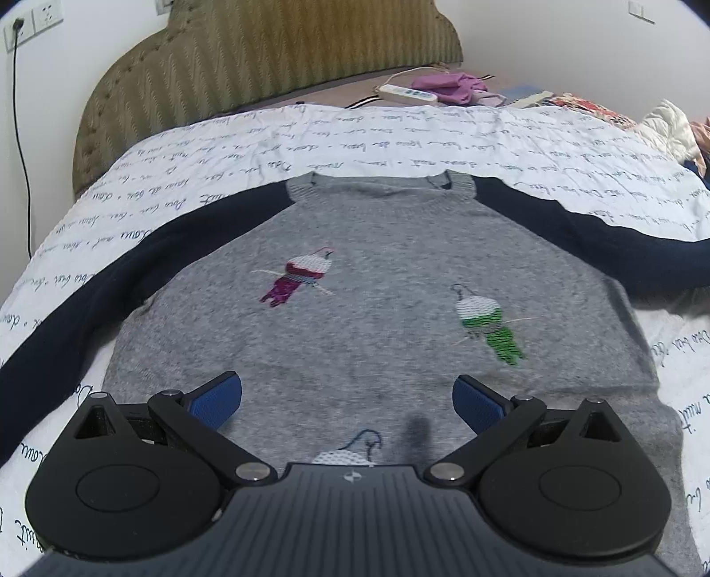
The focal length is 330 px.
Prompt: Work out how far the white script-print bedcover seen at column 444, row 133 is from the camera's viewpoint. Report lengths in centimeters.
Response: about 48.4 centimetres

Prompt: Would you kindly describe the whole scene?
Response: A grey top with dark sleeves and small embroidered figures is spread out on a bed with a white cover printed with handwriting-like script. Behind it are a curved, padded headboard, a white power strip and some bunched fabric. Black gripper jaws with blue pads reach in from the bottom of the view.

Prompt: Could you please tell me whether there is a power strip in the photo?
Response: Yes, there is.

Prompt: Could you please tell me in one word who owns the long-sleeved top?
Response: Unknown

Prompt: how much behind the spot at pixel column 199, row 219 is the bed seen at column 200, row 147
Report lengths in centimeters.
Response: about 21.8 centimetres

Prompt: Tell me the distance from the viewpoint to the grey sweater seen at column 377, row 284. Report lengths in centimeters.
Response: about 25.1 centimetres

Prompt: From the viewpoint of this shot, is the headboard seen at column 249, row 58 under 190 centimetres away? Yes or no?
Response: yes

